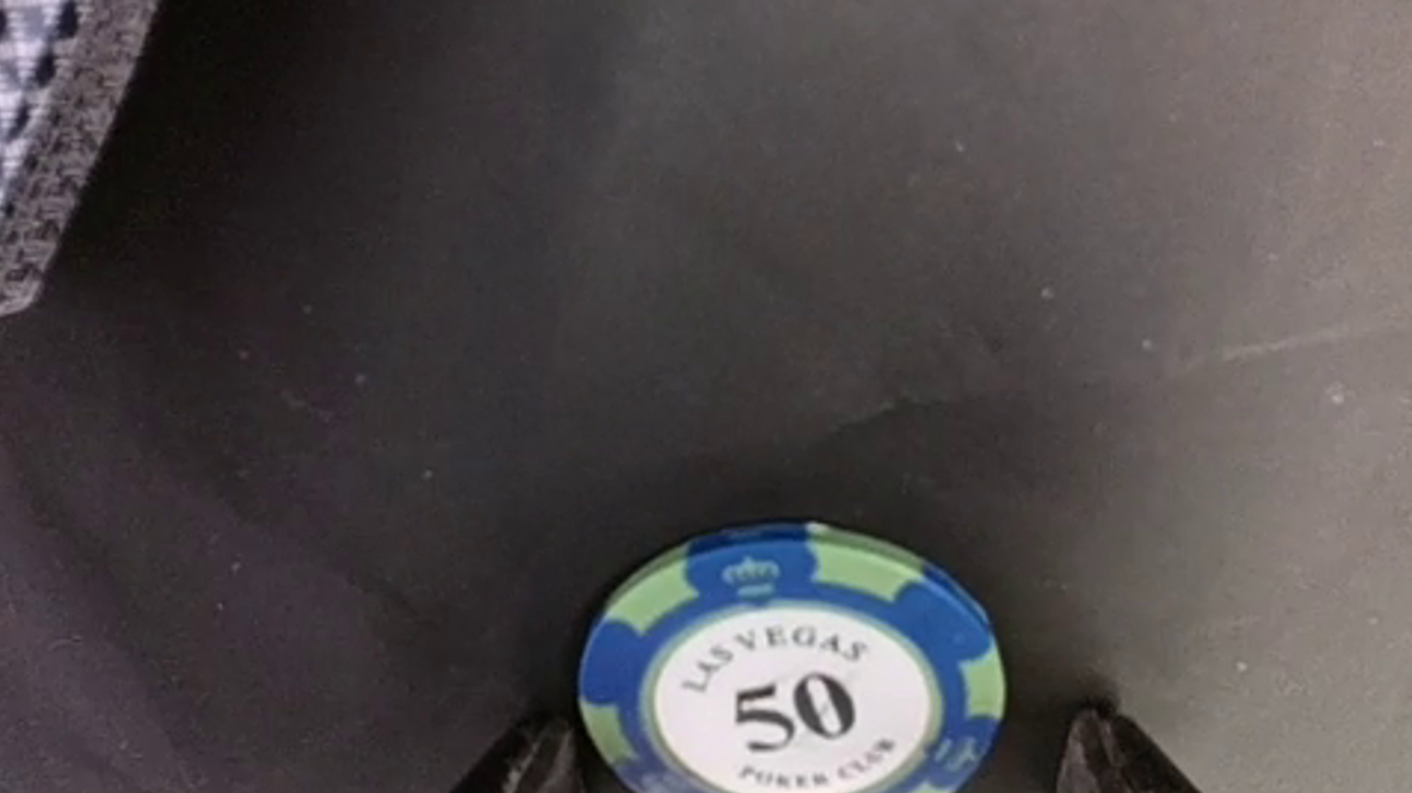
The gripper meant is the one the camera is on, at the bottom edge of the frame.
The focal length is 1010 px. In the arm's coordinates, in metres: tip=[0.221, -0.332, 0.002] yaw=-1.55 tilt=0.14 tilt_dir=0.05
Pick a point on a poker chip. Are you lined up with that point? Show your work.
Poker chip: pixel (791, 684)
Where the gripper would land: (823, 766)
Error right in the image ≈ -0.003 m
Error up in the image ≈ 0.016 m
Image right, in the arm's axes = (cos(yaw), sin(yaw)) = (cos(-1.55), sin(-1.55)) = (0.021, -1.000)
Image up, in the arm's axes = (-sin(yaw), cos(yaw)) = (1.000, 0.021)
Move = error right × image right + error up × image up = -0.003 × (0.021, -1.000) + 0.016 × (1.000, 0.021) = (0.016, 0.003) m
New position = tip + move = (0.221, -0.332) + (0.016, 0.003) = (0.237, -0.329) m
Length of the move = √(0.016² + 0.003²) = 0.016 m
Lined up (within 0.02 m)? 0.016 < 0.02, so yes
